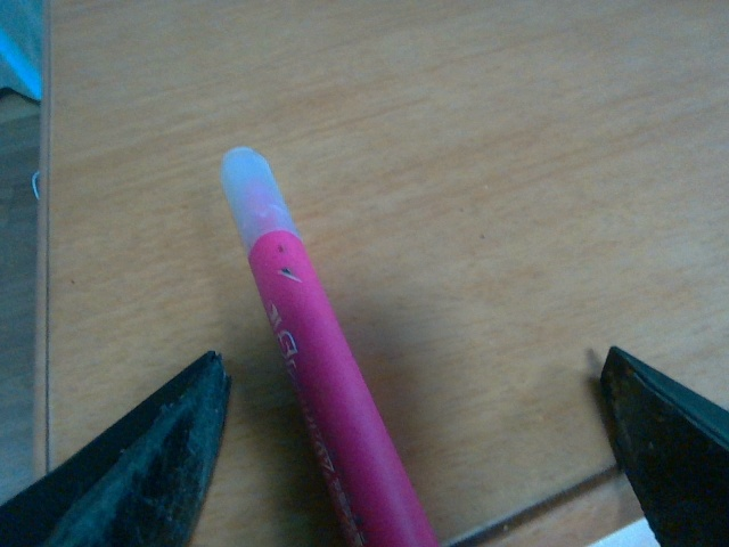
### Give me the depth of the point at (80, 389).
11.0 centimeters

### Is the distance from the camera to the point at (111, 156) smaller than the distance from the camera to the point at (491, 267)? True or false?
false

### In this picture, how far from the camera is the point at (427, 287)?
12.2 centimeters

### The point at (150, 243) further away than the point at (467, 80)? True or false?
false

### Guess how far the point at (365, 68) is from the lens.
18.2 centimeters

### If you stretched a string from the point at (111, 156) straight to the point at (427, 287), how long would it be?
12.1 centimeters

